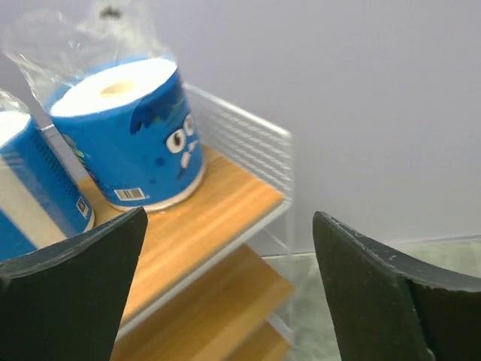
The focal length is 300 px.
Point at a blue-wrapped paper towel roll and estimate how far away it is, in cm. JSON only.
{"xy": [124, 119], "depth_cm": 22.4}
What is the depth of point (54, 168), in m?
0.224
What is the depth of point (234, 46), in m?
0.386
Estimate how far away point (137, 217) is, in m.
0.139
